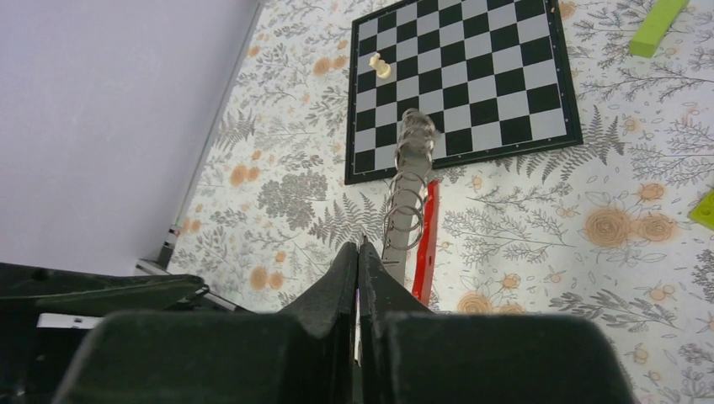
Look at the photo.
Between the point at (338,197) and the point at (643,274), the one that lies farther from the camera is the point at (338,197).
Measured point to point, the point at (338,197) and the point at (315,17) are 40.7 cm apart.
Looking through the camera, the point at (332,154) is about 61.0 cm away.
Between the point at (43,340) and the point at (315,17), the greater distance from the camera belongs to the point at (315,17).
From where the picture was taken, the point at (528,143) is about 43.7 cm away.
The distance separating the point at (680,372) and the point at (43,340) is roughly 49.3 cm.
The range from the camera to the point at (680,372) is 33.1 cm.
